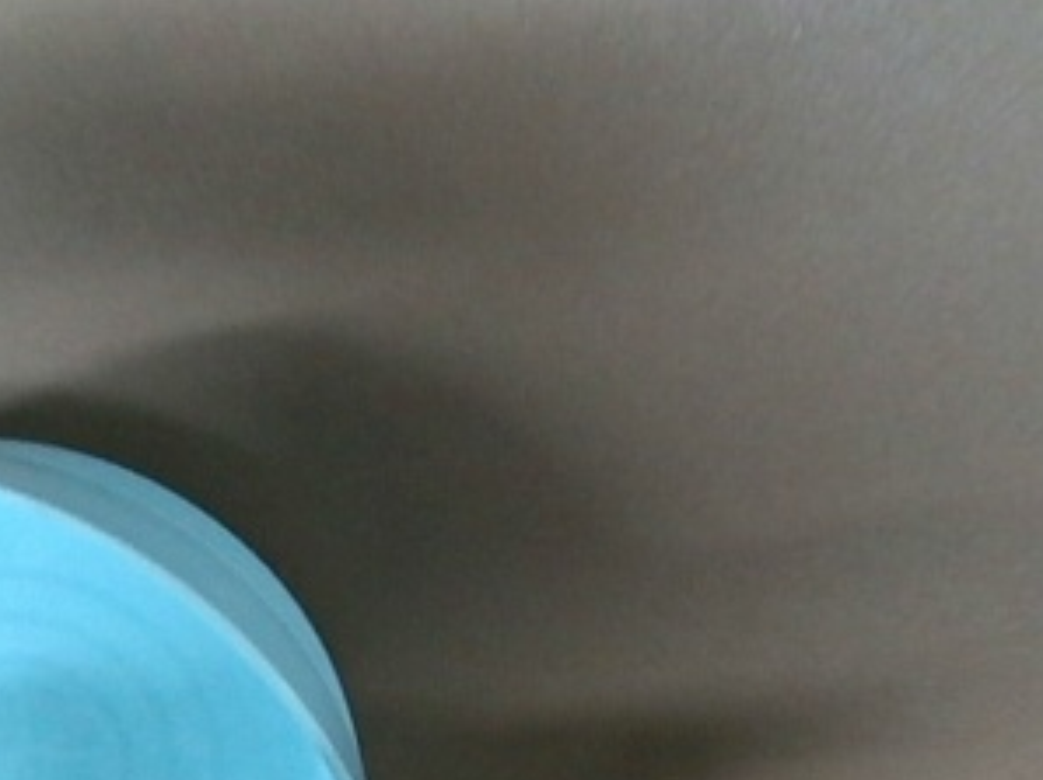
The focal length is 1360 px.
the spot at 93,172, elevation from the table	0mm
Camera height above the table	178mm
